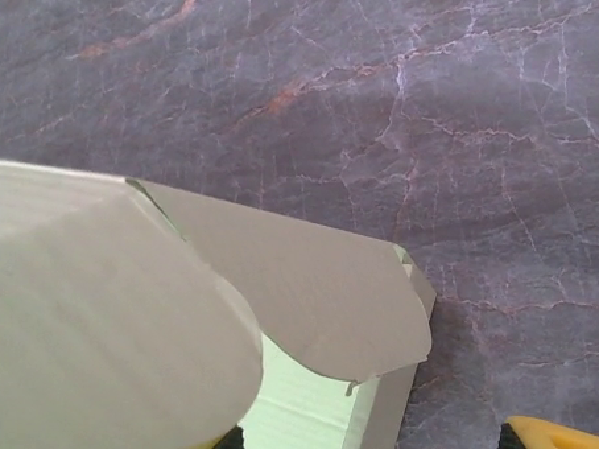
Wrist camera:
jaw tip to the box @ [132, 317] distance (cm)	4.9
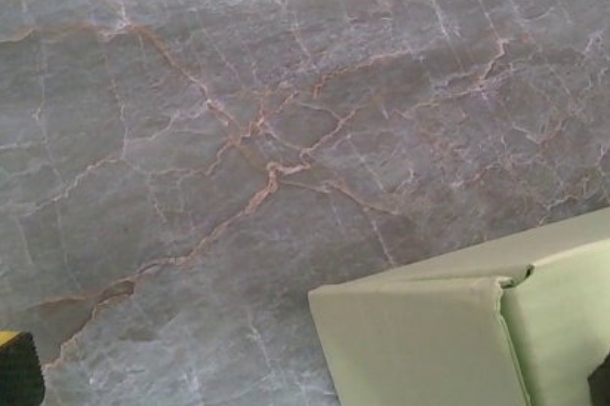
jaw tip to the paper box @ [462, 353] distance (cm)	2.7
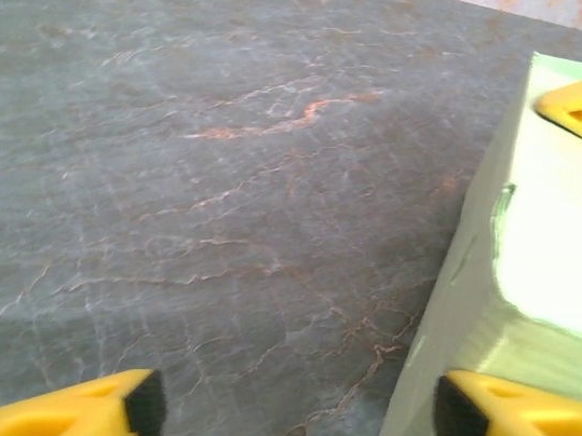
jaw tip to the paper box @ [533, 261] distance (cm)	5.9
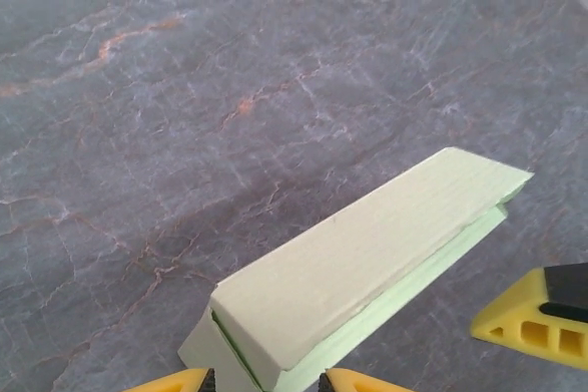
jaw tip to the paper box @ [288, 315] distance (cm)	3.1
